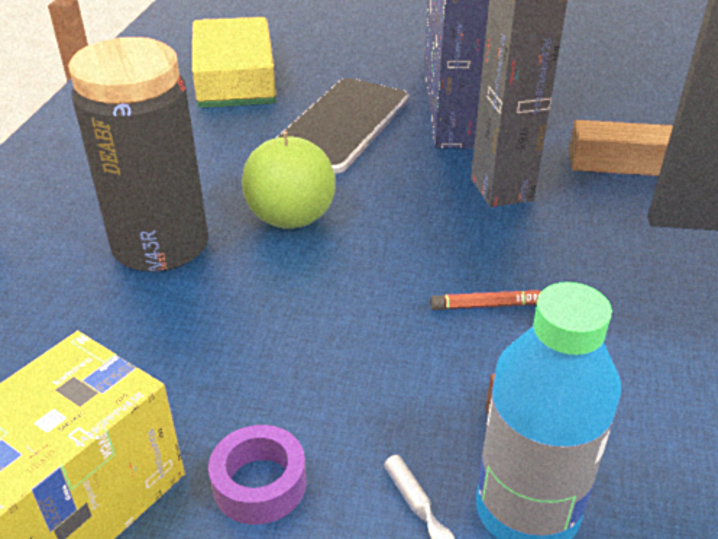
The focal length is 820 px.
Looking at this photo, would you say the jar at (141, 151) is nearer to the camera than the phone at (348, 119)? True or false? true
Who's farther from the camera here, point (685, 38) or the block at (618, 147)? point (685, 38)
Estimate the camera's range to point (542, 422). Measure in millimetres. 340
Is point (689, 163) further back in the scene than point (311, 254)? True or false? false
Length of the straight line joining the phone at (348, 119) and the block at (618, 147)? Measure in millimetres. 230
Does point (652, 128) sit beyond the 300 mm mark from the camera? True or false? true
